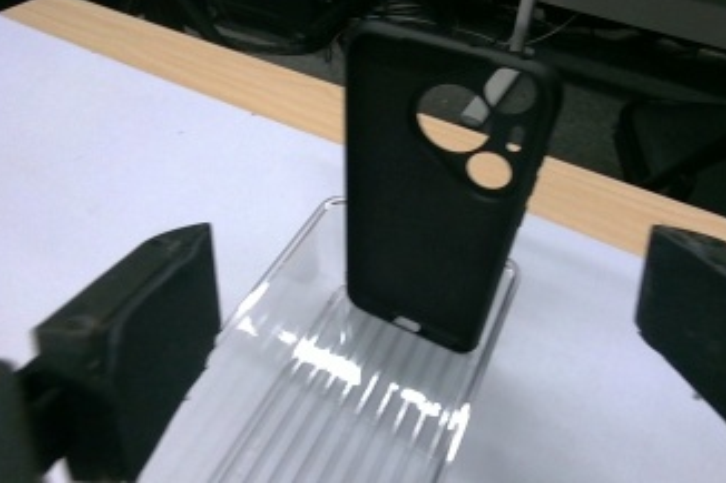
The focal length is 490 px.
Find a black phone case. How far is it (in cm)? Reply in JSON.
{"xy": [433, 223], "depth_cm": 21.6}
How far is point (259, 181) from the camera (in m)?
0.35
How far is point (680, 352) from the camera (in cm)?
8.4
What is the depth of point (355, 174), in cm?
21.4
